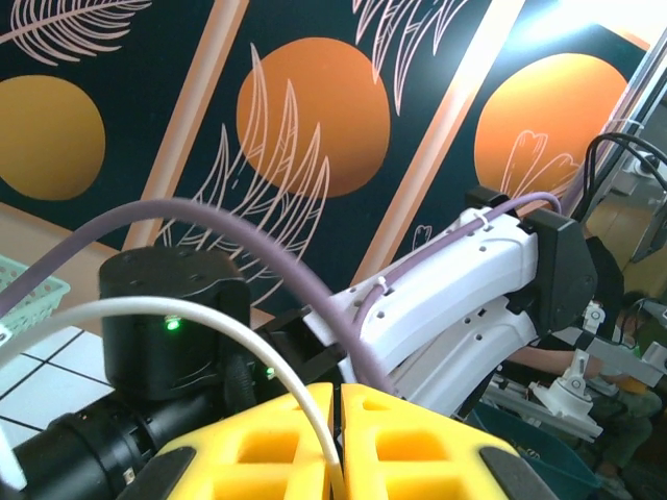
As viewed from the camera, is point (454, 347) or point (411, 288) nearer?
point (411, 288)

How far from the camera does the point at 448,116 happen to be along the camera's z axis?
61.7cm

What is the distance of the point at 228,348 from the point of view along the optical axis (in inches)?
8.61

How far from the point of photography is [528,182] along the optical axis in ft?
2.127

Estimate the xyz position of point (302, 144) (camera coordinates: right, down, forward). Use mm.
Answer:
(-43, -161, 616)

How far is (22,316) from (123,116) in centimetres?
30.4

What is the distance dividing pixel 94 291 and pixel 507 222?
61.0 cm

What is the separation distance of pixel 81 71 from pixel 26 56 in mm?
74

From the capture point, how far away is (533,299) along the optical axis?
332 millimetres

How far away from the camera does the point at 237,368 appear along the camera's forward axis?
0.728 ft

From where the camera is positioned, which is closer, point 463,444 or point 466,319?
point 463,444

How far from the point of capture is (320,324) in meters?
0.276

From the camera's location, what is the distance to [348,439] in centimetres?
6.7

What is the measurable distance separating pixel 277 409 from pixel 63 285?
22.23 inches

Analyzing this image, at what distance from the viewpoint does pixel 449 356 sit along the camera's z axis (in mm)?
345

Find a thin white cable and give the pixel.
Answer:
(207, 317)

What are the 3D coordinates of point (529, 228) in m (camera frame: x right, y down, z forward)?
(0.148, -0.018, 0.307)

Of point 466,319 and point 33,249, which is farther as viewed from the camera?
point 33,249
